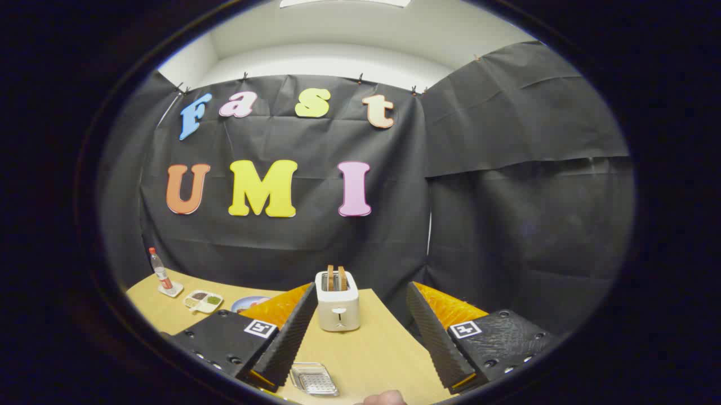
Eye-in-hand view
1. In this picture, how far from the camera is the toaster located at (337, 308)?
1) 57.6 centimetres 2) 39.0 centimetres 3) 85.3 centimetres
2)
2. Measure how far the surface at (467, 96) and the surface at (370, 169) are from each other.
1) 48.8 centimetres 2) 159.5 centimetres 3) 107.5 centimetres 4) 72.4 centimetres
4)
3. how far away is the surface at (395, 93) from the toaster located at (337, 308)
1) 139.8 centimetres 2) 71.6 centimetres 3) 272.8 centimetres
1)
4. i need the depth for the surface at (329, 192)
1) 41.7 centimetres 2) 87.9 centimetres 3) 185.3 centimetres
2)
5. I want to know how far the surface at (395, 93) is from the camera.
1) 70.8 centimetres 2) 148.9 centimetres 3) 102.7 centimetres
3)
6. Check whether the distance from the camera to the surface at (370, 169) is below 200 centimetres.
1) No 2) Yes
2)
